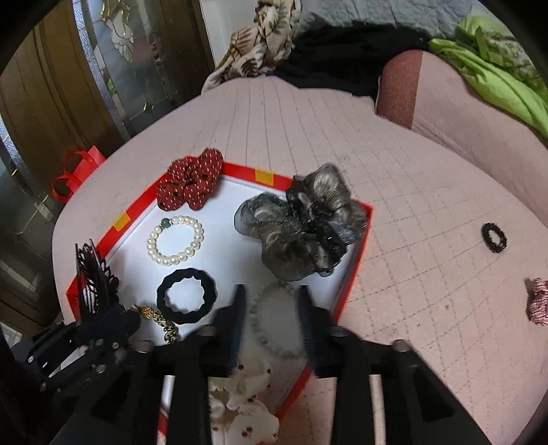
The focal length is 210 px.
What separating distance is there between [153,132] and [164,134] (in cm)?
6.6

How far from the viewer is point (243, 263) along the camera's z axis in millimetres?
194

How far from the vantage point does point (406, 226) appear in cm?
20.8

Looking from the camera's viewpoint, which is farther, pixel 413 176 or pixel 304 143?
pixel 304 143

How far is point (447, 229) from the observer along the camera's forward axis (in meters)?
0.20

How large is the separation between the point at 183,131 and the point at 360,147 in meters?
0.37

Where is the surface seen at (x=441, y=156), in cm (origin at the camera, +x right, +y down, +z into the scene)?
(33.4, -15.7, 28.8)

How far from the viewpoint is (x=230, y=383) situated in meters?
0.11

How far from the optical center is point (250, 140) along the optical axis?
0.34 metres

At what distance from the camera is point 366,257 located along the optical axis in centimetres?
19.3

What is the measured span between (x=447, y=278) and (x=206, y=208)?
28.9cm

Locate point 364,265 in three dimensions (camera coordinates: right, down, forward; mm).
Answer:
(91, 28, 189)

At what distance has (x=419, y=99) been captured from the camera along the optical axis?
30.4 centimetres

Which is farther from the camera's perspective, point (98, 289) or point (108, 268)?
point (108, 268)

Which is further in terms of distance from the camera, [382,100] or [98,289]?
[382,100]

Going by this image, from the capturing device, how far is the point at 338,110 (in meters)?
0.38

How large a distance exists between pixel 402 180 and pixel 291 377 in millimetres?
279

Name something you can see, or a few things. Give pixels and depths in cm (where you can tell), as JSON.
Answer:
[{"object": "pink scrunchie", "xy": [539, 301]}, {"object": "small black hair tie", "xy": [493, 237]}, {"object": "grey bead bracelet", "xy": [270, 325]}, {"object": "red-rimmed white tray", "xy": [263, 176], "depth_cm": 23.7}]
